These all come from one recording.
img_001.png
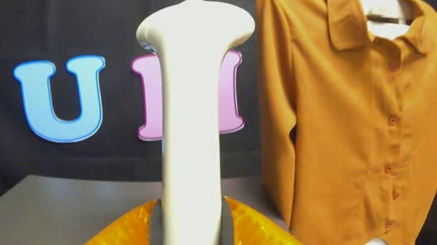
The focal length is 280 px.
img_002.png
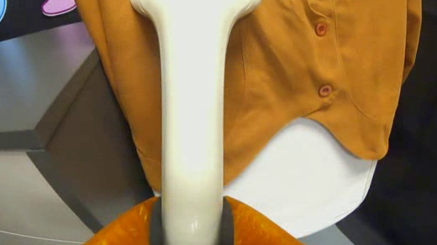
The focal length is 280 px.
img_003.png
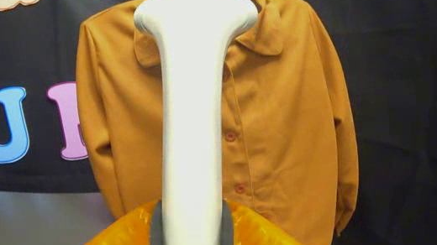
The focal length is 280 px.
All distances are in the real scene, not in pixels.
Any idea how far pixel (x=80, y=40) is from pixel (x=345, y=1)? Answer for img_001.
77.6 cm
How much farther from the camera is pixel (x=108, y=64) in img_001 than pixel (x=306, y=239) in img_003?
36.1 cm
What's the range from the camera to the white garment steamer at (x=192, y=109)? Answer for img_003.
13.6 cm
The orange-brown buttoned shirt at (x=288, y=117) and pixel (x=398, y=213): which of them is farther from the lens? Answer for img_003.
pixel (x=398, y=213)
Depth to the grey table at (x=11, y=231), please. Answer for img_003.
36.8 cm
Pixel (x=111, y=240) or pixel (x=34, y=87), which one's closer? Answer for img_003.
pixel (x=111, y=240)
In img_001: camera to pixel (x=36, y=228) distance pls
36.5 cm
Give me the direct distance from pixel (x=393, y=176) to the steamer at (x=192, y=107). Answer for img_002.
88.8 cm
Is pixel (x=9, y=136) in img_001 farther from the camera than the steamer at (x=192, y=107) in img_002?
yep
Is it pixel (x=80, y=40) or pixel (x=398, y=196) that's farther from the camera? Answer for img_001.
pixel (x=80, y=40)
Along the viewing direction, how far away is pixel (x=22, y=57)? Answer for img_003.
77.3 cm
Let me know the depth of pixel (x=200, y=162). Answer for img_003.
13.1 cm
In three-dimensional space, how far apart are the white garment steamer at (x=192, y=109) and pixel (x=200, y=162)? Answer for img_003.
3.1 cm
